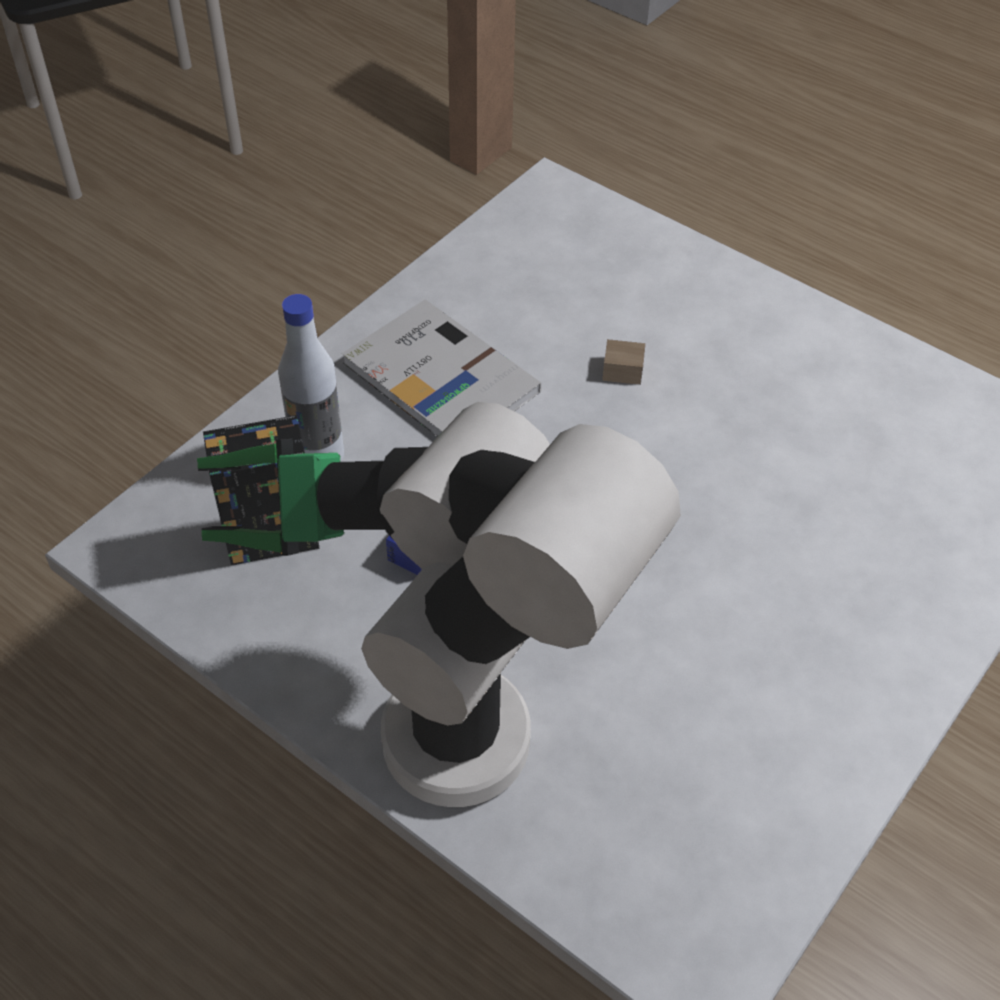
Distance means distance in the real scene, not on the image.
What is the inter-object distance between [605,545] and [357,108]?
2.564 metres

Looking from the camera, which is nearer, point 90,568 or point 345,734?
point 345,734

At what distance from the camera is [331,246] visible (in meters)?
2.921

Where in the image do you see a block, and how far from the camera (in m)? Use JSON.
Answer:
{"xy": [624, 361], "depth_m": 1.601}

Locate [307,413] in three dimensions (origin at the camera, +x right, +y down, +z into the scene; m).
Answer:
(-0.207, -0.093, 1.447)

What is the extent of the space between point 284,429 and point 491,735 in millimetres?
375

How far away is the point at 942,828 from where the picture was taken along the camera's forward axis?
208.0cm

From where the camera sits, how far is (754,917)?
1205mm

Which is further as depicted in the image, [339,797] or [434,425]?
[339,797]

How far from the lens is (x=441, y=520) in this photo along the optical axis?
1.105 meters

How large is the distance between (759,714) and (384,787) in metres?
0.377

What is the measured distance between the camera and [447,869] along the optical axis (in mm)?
1250

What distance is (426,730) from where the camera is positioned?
4.036 feet

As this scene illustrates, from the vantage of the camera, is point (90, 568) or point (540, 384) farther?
point (540, 384)

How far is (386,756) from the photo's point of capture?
50.12 inches

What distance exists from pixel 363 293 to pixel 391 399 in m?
1.280

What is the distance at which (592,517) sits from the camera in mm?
907

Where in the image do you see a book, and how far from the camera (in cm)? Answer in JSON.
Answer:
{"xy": [437, 368], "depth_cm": 160.8}

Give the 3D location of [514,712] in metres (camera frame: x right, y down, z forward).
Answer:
(0.014, 0.204, 1.293)
